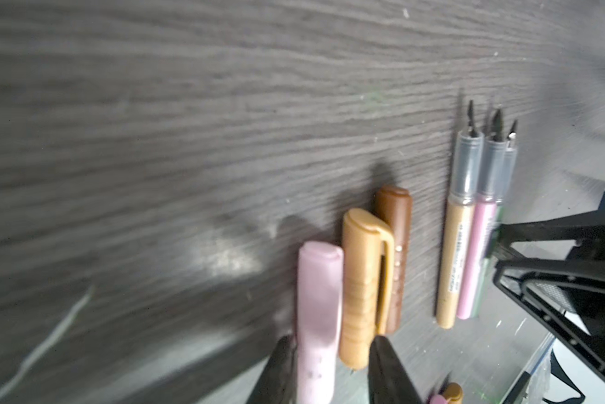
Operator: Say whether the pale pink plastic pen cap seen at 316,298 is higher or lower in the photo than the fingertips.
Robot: higher
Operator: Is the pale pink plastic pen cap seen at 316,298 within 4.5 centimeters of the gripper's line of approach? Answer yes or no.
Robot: yes
